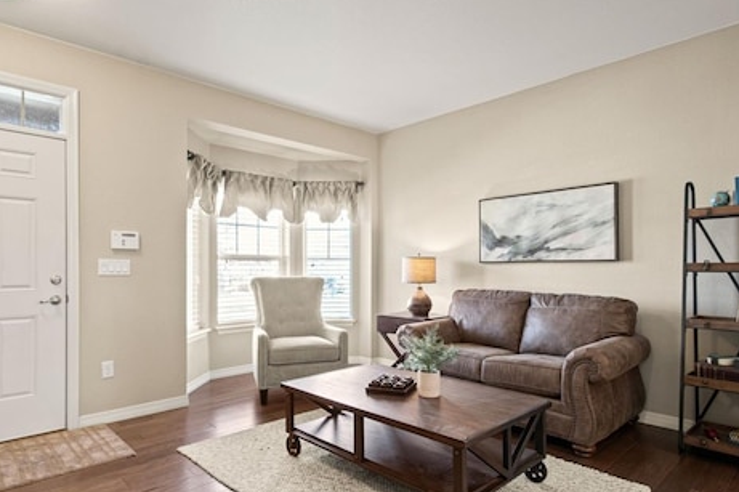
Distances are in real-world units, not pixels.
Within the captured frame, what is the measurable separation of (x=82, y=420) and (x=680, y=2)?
4.76m

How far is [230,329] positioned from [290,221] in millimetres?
1369

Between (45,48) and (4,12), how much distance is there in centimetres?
33

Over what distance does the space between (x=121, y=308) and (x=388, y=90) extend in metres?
2.86

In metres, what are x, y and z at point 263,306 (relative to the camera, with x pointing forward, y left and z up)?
(4.43, 1.01, -0.58)

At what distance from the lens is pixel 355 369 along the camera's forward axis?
3.21 meters

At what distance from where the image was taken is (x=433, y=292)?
16.2ft

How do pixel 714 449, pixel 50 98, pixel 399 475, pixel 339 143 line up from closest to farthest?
pixel 399 475 < pixel 714 449 < pixel 50 98 < pixel 339 143

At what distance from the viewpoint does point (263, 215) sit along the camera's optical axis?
16.8 feet

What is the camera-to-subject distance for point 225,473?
258 centimetres

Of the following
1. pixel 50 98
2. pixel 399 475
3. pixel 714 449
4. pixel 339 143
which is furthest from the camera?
pixel 339 143

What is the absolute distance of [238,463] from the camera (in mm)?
2701

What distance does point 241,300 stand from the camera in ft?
16.8

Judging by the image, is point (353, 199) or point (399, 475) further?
point (353, 199)

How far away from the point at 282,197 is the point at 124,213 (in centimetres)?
198

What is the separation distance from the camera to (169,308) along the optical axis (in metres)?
3.77

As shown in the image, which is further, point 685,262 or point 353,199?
point 353,199

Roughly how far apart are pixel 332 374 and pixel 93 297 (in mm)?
1849

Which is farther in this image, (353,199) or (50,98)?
(353,199)

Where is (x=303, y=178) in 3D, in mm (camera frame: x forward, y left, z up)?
(5479, 773, 782)

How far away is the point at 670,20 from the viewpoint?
10.1 feet

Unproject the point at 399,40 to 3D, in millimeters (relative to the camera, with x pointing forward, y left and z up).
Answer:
(3305, -208, 1427)

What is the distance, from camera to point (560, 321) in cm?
359
